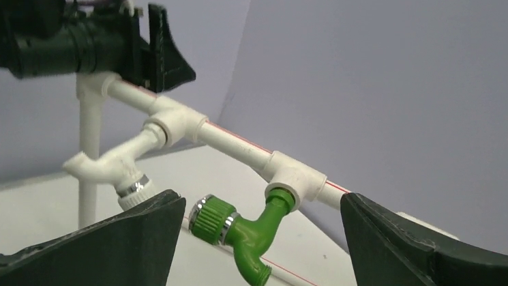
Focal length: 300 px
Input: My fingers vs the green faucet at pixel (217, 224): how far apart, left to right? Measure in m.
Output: 0.037 m to the left
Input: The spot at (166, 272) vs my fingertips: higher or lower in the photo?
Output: lower
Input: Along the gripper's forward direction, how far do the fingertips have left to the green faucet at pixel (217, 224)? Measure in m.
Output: 0.028 m
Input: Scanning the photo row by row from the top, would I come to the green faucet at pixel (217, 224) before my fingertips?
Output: no
